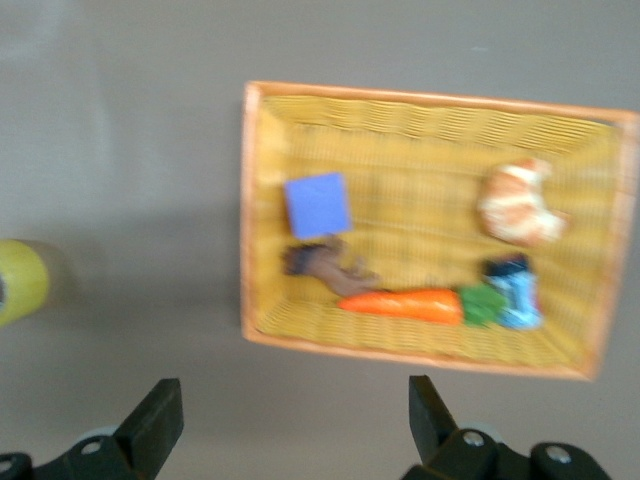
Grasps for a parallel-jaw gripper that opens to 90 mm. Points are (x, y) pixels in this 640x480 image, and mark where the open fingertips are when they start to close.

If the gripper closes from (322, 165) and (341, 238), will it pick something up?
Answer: Yes

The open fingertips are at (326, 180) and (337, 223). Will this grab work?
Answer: No

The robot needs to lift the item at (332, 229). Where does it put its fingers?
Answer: [[284, 210], [355, 198]]

